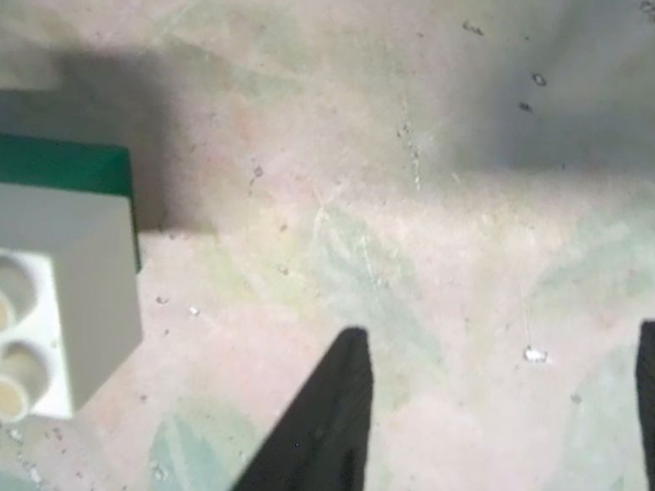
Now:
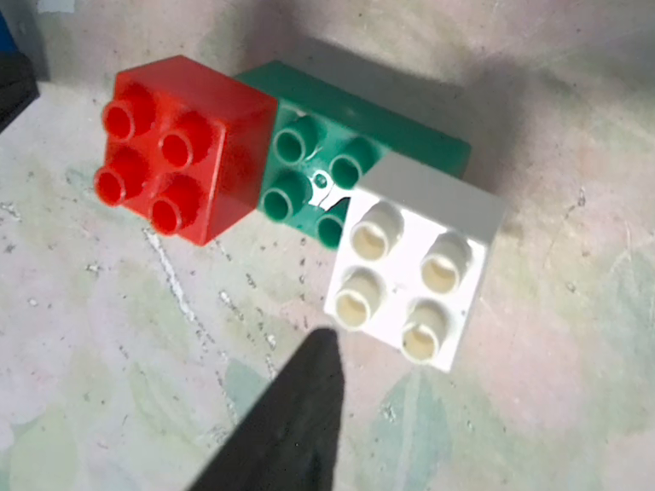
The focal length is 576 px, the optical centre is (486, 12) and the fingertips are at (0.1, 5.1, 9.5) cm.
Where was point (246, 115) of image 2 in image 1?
out of view
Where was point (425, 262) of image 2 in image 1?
out of view
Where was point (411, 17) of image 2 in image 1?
[14, 24]
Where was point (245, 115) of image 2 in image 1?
out of view
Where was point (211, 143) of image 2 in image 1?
out of view
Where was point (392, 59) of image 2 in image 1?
[14, 78]
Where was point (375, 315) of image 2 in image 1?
out of view
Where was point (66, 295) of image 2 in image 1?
out of view
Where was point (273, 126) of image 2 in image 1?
out of view
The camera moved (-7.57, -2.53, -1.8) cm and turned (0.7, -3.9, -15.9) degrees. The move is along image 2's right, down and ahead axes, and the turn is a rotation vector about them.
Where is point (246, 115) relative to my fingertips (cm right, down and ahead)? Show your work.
Same point in image 1: out of view, so can't triangulate
Depth ≈ 13.7 cm
Right of the camera ≈ -5.7 cm
Down from the camera ≈ 2.3 cm
From the fingertips = (right, down, depth) - fingertips = (-5.7, 2.3, 13.7) - (0.1, 5.1, 9.5) = (-5.8, -2.8, 4.2) cm
Would closing now pinch that exact spot? no
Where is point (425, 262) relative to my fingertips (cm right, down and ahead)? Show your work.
Same point in image 1: out of view, so can't triangulate
Depth ≈ 11.9 cm
Right of the camera ≈ -1.3 cm
Down from the camera ≈ 4.8 cm
From the fingertips = (right, down, depth) - fingertips = (-1.3, 4.8, 11.9) - (0.1, 5.1, 9.5) = (-1.4, -0.3, 2.4) cm
Would closing now pinch that exact spot? no
